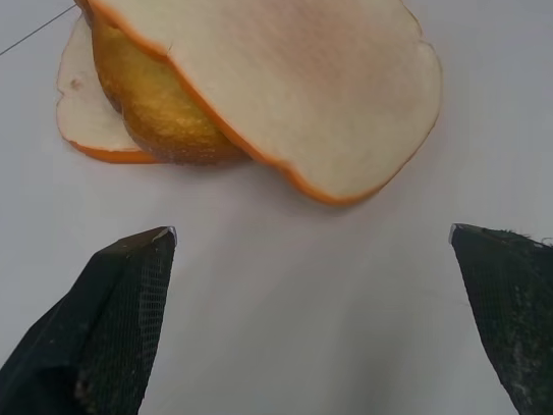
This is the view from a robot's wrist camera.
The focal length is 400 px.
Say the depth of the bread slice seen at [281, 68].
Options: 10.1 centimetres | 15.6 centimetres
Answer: 15.6 centimetres
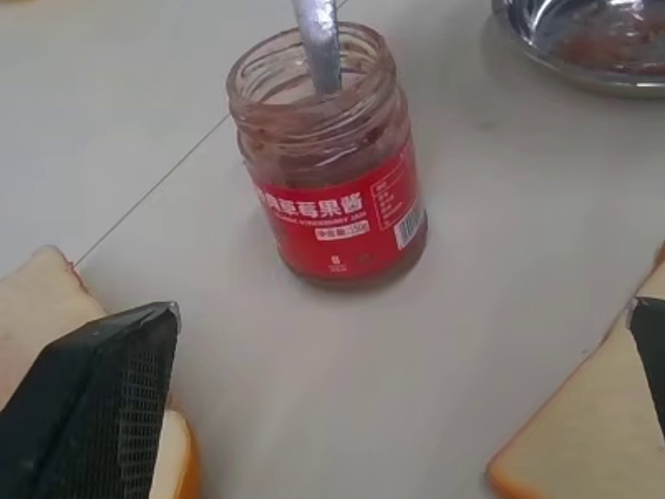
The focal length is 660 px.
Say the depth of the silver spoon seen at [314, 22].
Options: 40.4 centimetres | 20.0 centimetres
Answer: 20.0 centimetres
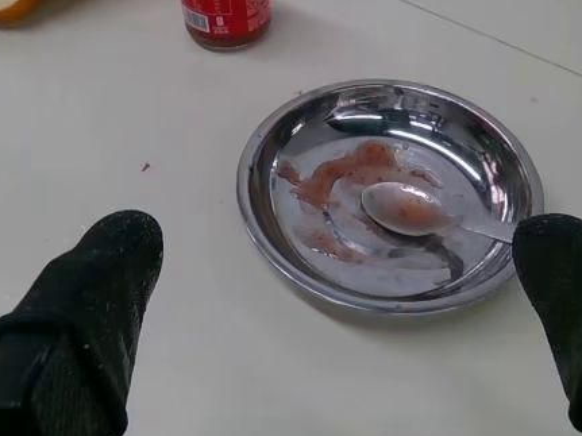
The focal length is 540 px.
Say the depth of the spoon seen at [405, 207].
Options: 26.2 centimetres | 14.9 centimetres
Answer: 26.2 centimetres
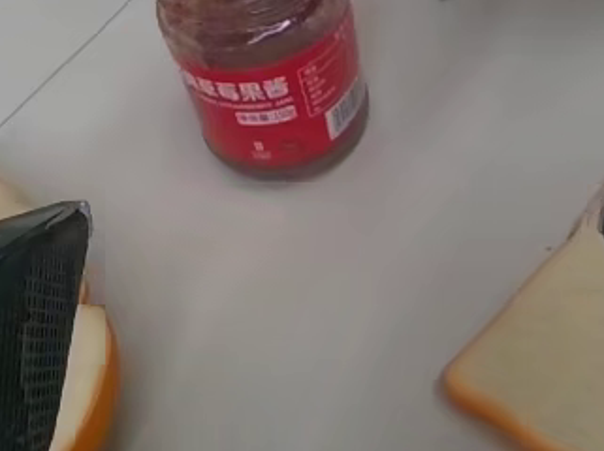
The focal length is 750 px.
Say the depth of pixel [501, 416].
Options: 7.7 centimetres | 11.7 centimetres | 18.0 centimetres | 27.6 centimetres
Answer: 18.0 centimetres
